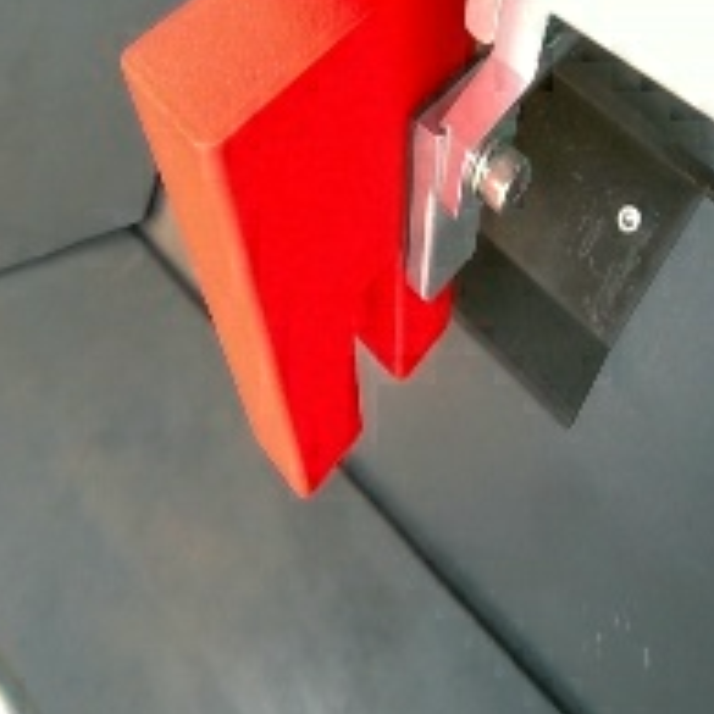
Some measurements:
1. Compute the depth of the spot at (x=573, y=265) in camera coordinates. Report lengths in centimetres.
About 28.8 centimeters.
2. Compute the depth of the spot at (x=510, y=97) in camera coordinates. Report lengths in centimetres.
About 10.6 centimeters.
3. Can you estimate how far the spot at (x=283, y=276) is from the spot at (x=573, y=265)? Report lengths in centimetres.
About 21.7 centimeters.
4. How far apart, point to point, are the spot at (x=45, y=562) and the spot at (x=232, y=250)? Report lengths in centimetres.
About 33.2 centimeters.
